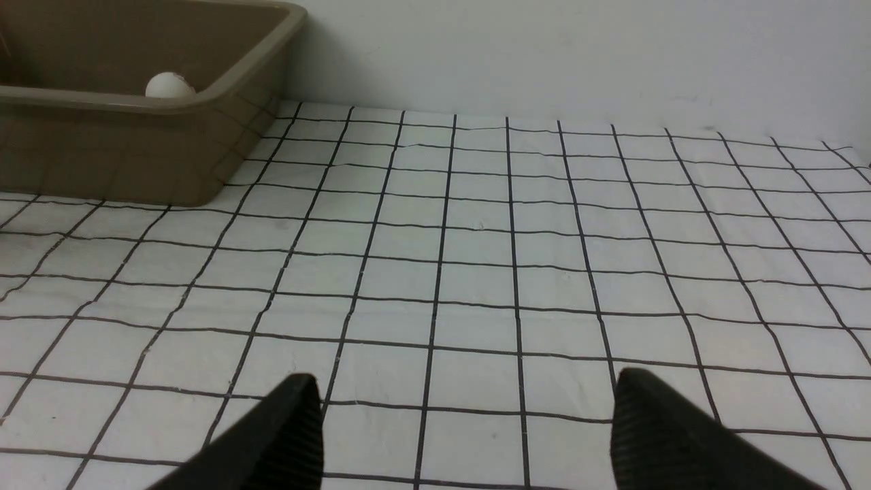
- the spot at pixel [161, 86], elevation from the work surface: 55 mm
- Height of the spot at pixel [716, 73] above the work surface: 54 mm
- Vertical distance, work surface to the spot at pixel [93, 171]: 28 mm
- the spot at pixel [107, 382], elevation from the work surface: 0 mm
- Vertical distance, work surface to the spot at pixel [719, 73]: 54 mm
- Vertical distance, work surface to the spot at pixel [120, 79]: 20 mm
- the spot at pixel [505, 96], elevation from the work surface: 20 mm
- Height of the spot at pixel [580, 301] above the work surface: 0 mm
